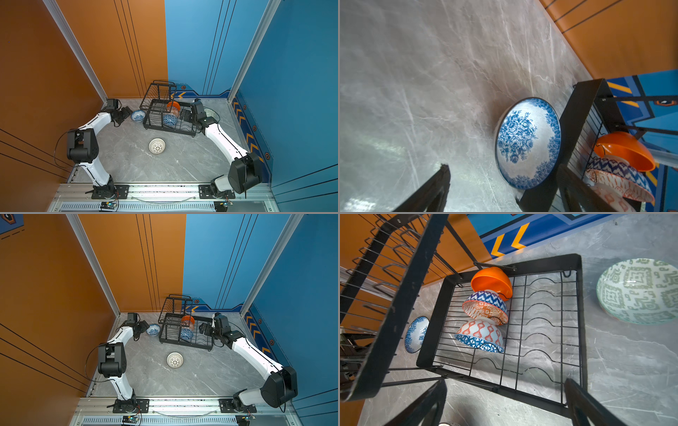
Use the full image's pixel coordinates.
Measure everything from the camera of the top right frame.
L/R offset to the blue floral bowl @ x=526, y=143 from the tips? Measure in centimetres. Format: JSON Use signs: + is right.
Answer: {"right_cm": 4.1}
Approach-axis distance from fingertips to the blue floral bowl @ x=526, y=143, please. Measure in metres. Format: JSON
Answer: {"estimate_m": 0.101}
